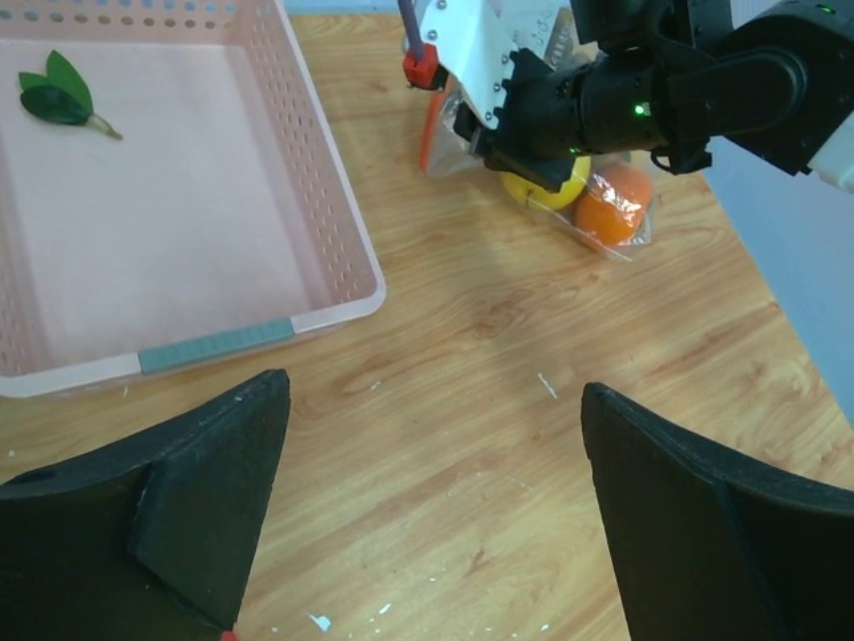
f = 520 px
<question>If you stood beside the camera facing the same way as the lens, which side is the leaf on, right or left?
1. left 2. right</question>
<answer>1</answer>
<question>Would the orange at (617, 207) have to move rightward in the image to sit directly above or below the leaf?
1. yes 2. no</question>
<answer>2</answer>
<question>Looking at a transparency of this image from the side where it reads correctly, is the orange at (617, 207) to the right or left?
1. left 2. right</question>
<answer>2</answer>
